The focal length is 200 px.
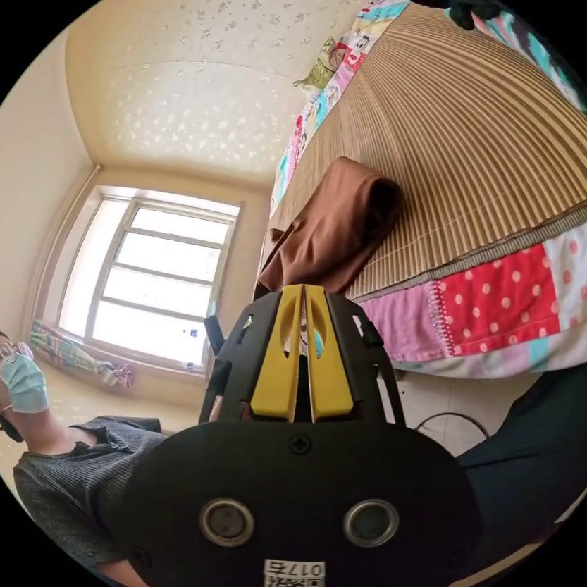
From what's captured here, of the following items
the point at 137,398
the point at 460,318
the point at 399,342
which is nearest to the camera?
the point at 460,318

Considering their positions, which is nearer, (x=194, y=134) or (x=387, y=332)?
(x=387, y=332)

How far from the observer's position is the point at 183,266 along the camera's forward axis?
82.47 inches

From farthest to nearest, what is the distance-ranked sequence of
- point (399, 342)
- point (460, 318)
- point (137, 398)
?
point (137, 398) → point (399, 342) → point (460, 318)

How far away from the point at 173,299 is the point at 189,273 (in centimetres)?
33.8

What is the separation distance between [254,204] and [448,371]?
2.470m

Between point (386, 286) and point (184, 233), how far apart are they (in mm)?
2564

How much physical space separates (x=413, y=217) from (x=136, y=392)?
2375 mm

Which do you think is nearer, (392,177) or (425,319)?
(425,319)

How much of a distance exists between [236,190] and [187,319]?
1641 mm

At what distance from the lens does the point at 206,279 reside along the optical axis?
7.040 feet

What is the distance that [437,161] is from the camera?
0.600 ft

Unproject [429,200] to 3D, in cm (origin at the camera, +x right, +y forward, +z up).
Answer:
(17.3, 20.0, 11.9)

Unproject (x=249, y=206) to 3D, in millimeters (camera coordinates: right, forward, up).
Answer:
(-545, 2232, 1055)

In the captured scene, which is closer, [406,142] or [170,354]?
[406,142]

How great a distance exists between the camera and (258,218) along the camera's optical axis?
2224 mm

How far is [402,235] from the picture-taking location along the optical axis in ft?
0.791

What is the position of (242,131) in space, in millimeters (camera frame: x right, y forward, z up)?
(-507, 1504, 1567)

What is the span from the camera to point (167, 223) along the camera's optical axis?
2.153m

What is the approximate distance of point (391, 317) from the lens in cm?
24.2

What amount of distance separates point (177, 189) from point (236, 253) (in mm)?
1158

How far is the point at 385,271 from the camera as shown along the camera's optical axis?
0.864 ft

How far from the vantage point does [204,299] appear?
209.5 centimetres
